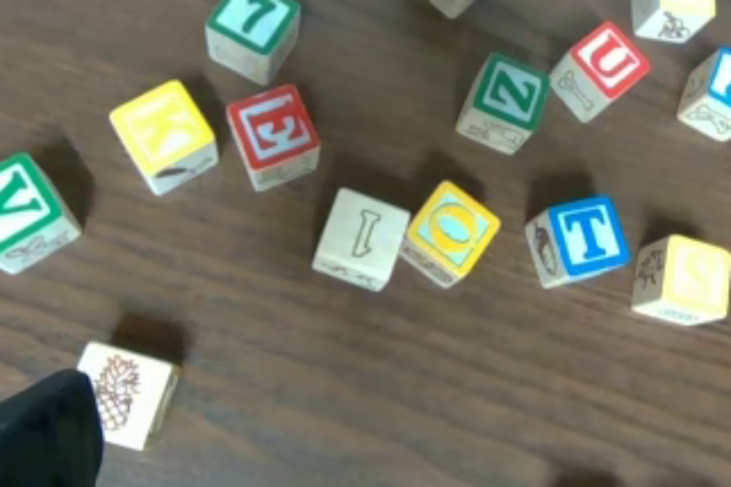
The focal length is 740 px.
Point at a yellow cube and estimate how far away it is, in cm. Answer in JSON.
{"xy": [452, 230], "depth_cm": 29.6}
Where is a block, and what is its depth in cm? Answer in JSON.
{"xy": [10, 210], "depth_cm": 26.4}
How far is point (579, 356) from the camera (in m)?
0.322
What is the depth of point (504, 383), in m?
0.311
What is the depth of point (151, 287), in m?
0.294
